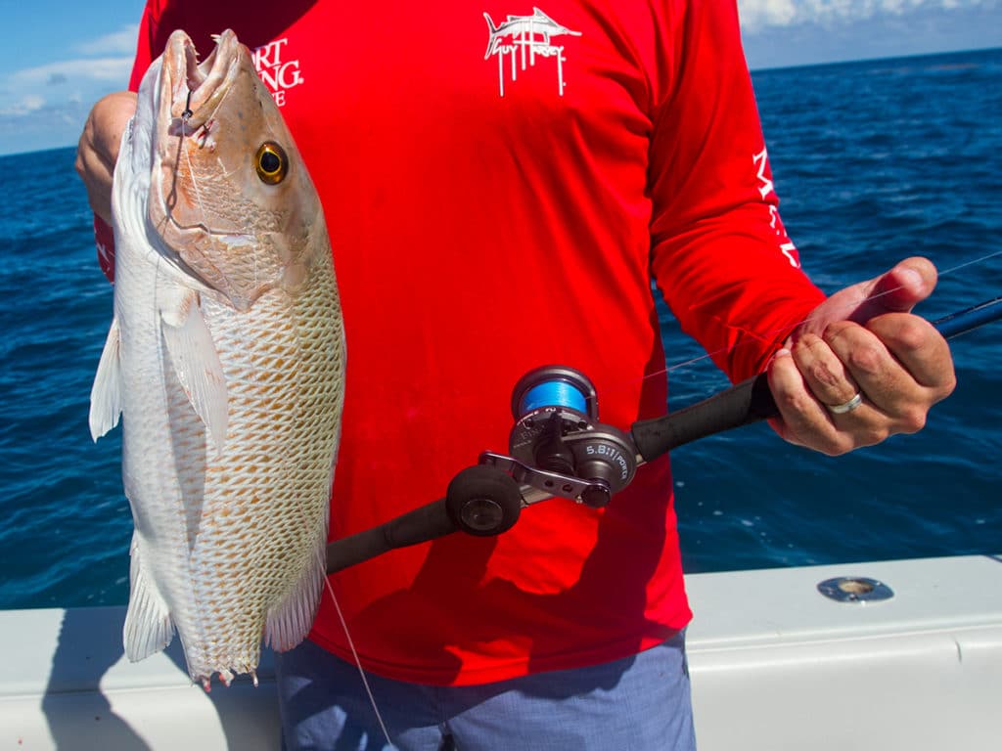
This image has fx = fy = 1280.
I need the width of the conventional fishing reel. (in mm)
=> 91 mm
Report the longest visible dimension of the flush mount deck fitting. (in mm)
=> 73 mm
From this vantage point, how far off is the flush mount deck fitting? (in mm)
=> 1248 mm
